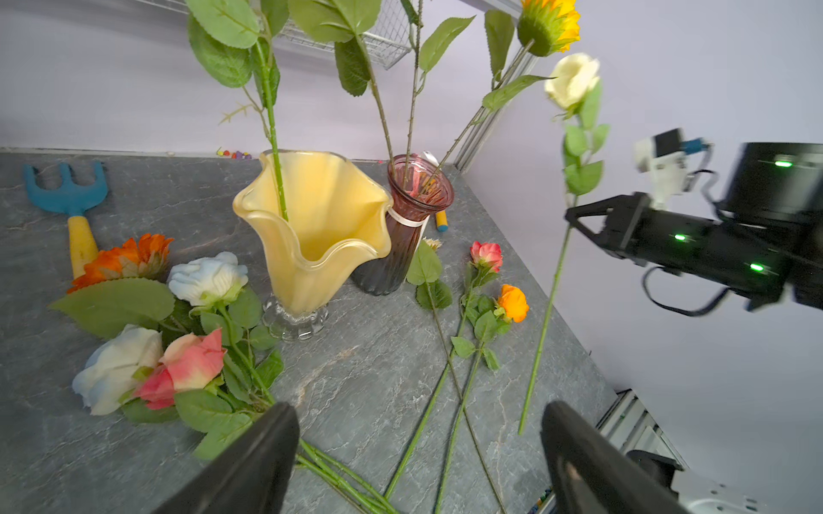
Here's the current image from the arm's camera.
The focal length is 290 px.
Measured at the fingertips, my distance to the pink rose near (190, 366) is 31.4 centimetres.
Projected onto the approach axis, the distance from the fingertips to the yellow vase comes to 14.7 centimetres.
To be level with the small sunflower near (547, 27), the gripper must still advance 35.9 centimetres.
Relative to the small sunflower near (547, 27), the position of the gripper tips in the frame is lower.
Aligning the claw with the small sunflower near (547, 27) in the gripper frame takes 15.8 centimetres to the right and 15.7 centimetres up.
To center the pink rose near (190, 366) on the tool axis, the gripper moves 23.2 centimetres to the left and 14.5 centimetres down.
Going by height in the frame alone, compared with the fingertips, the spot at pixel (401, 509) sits lower.
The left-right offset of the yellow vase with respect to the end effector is 7.4 centimetres to the left.
